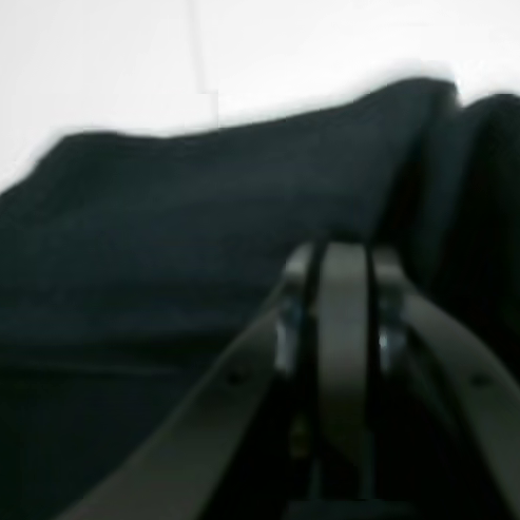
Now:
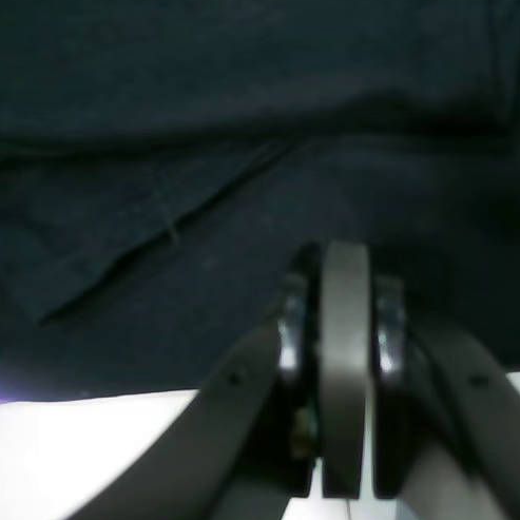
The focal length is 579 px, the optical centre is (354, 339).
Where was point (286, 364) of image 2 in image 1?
on the gripper
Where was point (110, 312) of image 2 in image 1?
out of view
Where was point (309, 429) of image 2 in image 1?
on the gripper
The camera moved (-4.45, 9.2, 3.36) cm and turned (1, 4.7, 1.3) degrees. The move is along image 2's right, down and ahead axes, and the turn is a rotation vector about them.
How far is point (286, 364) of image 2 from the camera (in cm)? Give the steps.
Same point in image 1: it moves with the camera, so can't triangulate
Estimated depth ~ 9.1 cm
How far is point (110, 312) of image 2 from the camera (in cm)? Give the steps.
Same point in image 1: out of view, so can't triangulate
Estimated depth ~ 18.9 cm
